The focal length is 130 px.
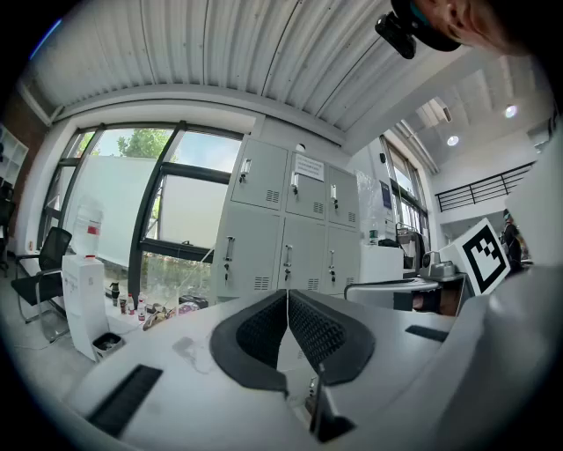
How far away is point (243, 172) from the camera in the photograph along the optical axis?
2.182ft

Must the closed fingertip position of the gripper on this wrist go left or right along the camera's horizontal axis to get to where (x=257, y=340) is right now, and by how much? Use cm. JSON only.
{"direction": "left", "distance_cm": 2.3}

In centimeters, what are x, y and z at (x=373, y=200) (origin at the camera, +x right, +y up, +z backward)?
(81.6, 22.1, -106.6)

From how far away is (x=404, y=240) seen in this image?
1.87 meters

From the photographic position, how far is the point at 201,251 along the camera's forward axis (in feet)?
3.68

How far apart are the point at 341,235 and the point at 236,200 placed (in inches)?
26.42

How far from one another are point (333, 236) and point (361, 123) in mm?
1628

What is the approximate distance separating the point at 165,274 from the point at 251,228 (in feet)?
4.13

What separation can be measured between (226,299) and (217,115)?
1.84 meters

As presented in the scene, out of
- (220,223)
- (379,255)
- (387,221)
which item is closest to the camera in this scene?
(220,223)

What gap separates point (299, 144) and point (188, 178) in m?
1.24

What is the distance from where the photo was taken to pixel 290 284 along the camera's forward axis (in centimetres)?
64.9

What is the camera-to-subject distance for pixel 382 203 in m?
1.14

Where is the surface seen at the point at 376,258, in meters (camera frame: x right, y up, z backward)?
(0.670, -0.246, -0.837)

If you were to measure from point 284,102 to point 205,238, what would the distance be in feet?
6.11

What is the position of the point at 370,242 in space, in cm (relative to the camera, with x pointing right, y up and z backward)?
(66.1, -13.7, -90.1)

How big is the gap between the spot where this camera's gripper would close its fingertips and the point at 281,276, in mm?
571

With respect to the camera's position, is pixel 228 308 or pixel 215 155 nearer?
pixel 228 308

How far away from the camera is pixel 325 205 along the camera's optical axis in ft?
2.69

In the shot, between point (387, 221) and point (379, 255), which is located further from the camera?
point (387, 221)

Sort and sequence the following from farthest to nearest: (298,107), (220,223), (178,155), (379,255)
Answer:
1. (298,107)
2. (178,155)
3. (379,255)
4. (220,223)

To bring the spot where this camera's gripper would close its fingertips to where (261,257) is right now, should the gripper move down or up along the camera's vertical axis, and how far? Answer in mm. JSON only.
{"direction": "down", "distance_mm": 106}

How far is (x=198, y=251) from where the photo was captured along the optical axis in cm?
110.7

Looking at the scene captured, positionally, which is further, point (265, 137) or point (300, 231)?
point (265, 137)

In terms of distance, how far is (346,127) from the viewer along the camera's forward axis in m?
1.55

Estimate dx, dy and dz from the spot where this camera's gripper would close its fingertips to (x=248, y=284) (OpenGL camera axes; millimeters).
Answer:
(-172, -229, -468)

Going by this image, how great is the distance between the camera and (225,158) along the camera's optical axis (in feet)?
4.71
